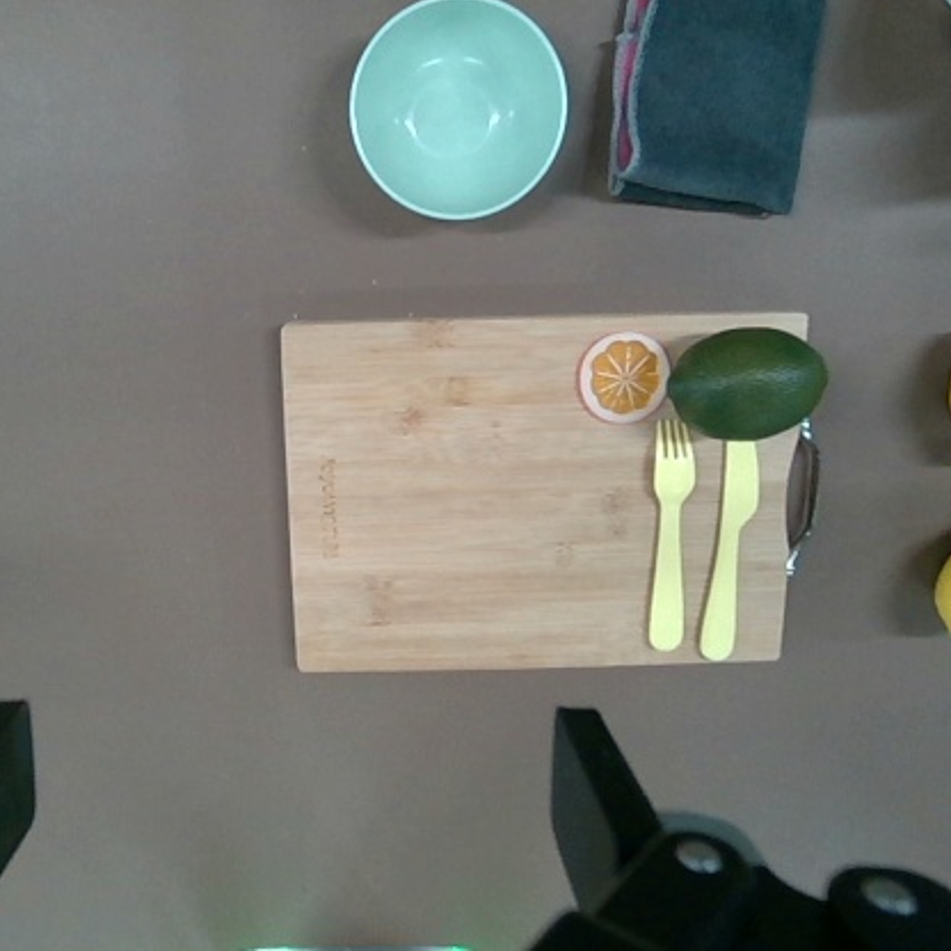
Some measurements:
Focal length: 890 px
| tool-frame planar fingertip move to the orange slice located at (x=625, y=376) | Right 179 mm, up 33 mm |
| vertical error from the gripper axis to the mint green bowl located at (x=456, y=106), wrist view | Up 194 mm |
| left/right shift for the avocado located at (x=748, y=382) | Right 232 mm |
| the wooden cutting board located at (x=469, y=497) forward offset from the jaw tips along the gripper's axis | 405 mm |
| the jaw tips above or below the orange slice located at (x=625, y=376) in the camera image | Below |
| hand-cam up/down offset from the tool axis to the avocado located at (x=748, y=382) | Up 34 mm |
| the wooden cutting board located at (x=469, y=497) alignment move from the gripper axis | Right 86 mm, down 46 mm |
